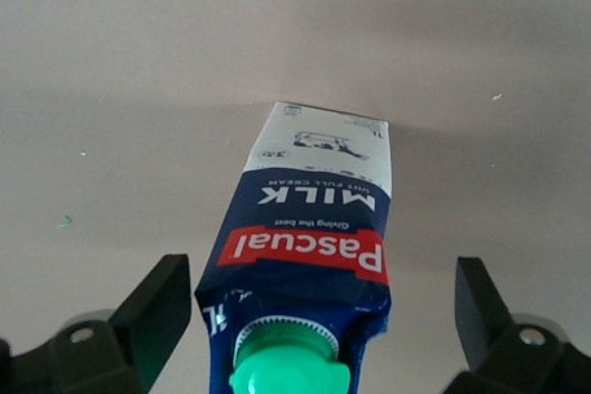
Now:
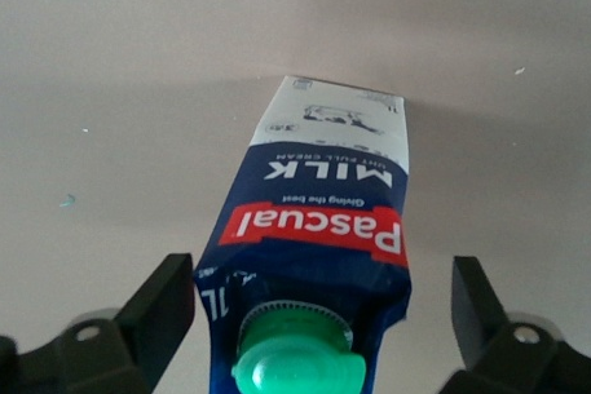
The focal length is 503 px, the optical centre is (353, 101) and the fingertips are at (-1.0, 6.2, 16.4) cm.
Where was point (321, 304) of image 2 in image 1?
[310, 319]
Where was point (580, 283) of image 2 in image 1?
[558, 297]
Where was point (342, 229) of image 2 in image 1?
[328, 250]
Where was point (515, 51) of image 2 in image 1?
[495, 70]
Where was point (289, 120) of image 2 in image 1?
[280, 147]
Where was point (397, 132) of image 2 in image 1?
[381, 156]
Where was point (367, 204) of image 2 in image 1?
[352, 227]
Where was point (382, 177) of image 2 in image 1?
[365, 201]
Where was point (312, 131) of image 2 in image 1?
[301, 157]
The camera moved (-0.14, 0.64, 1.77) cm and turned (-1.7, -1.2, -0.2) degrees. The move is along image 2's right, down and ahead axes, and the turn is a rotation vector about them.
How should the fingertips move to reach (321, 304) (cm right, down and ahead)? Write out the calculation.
Same point in image 1: (310, 319)
Lens distortion: small
With the camera's turn undone = (310, 319) rotated by (1.7, 1.2, 0.2) degrees = (320, 301)
Disparity in y = 301 − 304 = -3 px, too small to triangulate
Depth ≈ 13.5 cm
Right of the camera = (x − centre x) × depth / focal length = (321 − 353) × 13.5 / 503 = -0.9 cm
Down from the camera = (y − centre y) × depth / focal length = (304 − 101) × 13.5 / 503 = 5.4 cm
Offset = (right, down, depth) − fingertips = (-0.9, 5.4, 13.5) − (-1.0, 6.2, 16.4) = (0.1, -0.8, -2.9) cm
Between the fingers? maybe
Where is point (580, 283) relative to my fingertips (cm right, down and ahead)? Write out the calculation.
Same point in image 1: (558, 297)
Lens distortion: small
With the camera's turn undone = (558, 297) rotated by (1.7, 1.2, 0.2) degrees = (567, 282)
Disparity in x = 567 − 580 = -13 px
Pixels from centre = 567 − 353 = 214 px
Depth = (focal length × move right − pixels from centre × move ahead) / disparity = (503 × (-0.14) − 214 × 1.77) / (-13) = (-70.42 − 378.78) / (-13) = -449.2 / (-13) = 34.6 cm
Right of the camera ≈ 15.7 cm
Down from the camera ≈ 12.7 cm
Offset = (right, down, depth) − fingertips = (15.7, 12.7, 34.6) − (-1.0, 6.2, 16.4) = (16.7, 6.5, 18.2) cm
Between the fingers? no
